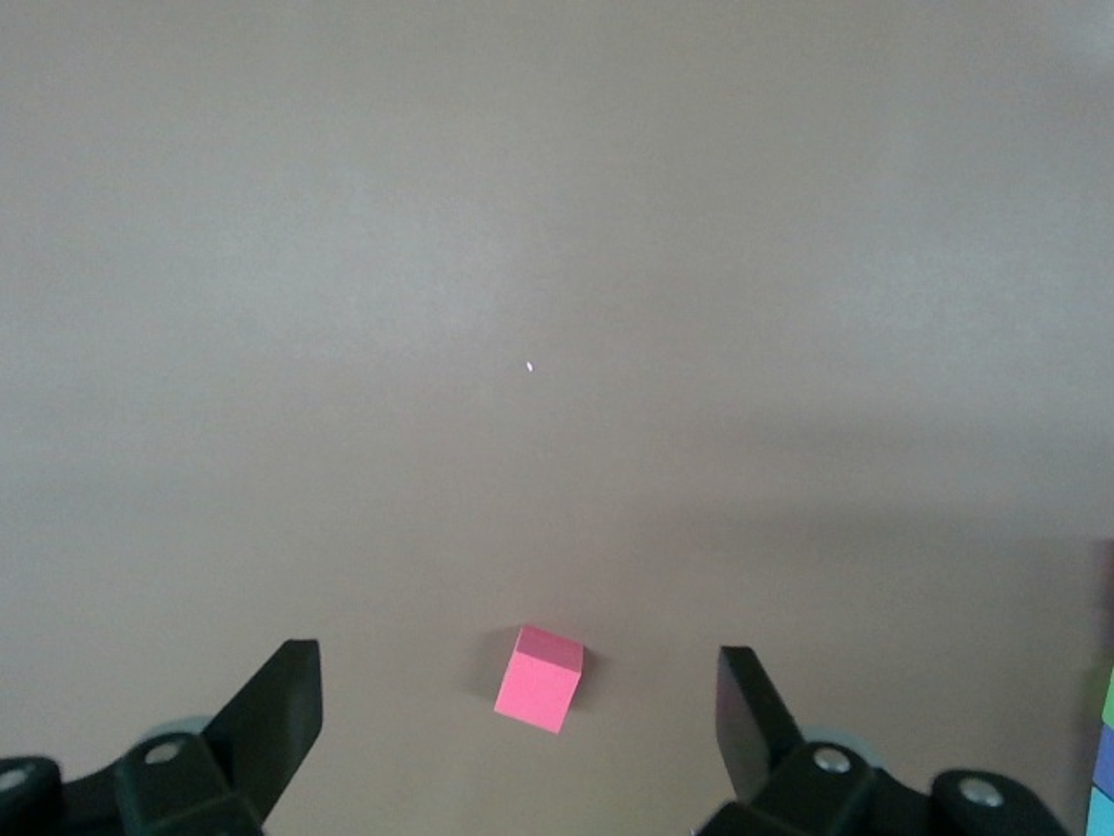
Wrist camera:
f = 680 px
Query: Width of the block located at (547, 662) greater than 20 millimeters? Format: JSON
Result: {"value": true}
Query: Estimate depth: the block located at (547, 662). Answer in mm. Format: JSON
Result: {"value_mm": 584}
